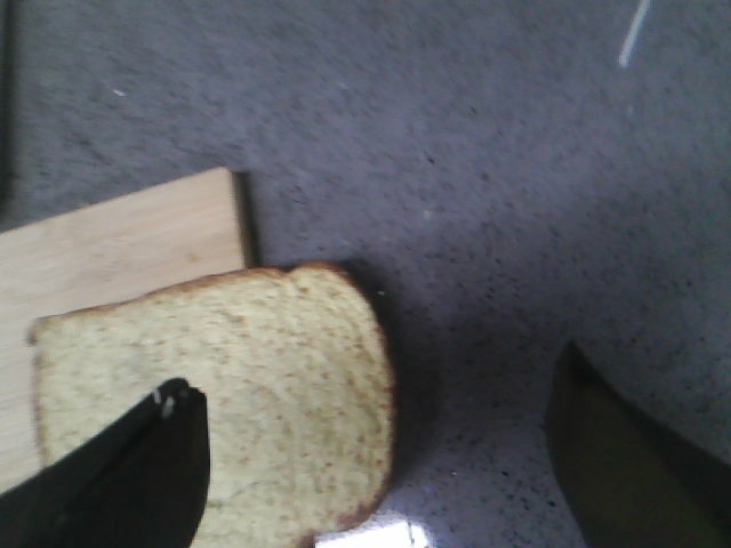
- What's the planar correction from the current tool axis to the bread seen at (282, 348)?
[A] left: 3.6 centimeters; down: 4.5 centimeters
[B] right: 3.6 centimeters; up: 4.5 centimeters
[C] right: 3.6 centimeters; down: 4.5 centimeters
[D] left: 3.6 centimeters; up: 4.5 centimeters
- A
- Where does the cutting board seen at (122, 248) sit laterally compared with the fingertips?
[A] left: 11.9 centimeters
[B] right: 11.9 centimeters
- A
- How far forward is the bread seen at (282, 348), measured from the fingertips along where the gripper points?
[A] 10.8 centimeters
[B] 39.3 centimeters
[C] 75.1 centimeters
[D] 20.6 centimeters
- A
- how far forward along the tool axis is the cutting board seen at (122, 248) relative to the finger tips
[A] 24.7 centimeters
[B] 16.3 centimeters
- B
